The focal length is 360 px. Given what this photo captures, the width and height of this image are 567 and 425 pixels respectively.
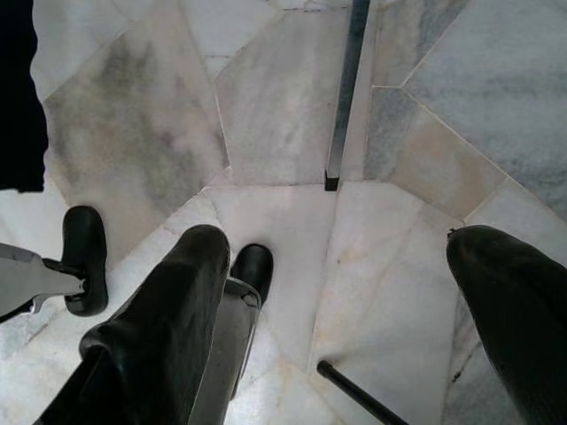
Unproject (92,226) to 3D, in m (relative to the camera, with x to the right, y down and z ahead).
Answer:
(-0.331, 0.030, 0.615)

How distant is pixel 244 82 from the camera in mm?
629

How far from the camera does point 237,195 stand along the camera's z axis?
2.073 feet

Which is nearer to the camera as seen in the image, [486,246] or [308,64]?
[486,246]

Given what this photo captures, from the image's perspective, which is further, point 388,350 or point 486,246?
point 388,350

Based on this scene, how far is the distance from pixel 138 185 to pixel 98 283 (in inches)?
7.07

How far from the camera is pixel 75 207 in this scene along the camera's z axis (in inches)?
24.63

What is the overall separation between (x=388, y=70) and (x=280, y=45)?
0.638ft

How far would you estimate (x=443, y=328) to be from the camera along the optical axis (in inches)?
24.85

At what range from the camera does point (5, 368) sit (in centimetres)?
63.0

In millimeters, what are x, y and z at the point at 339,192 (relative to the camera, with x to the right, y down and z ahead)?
(97, -28, 632)

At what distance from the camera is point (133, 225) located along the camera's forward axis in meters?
0.634

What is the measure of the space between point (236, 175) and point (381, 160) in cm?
25.5

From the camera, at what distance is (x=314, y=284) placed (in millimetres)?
632

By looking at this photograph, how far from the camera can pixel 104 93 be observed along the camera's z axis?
24.80 inches

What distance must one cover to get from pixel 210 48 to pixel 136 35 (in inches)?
5.19

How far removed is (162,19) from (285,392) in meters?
0.694

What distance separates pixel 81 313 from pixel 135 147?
296mm

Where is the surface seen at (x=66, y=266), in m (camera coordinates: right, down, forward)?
(-0.337, 0.089, 0.550)

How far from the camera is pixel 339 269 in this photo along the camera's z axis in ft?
2.074

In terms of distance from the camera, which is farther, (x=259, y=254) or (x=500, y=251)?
(x=259, y=254)
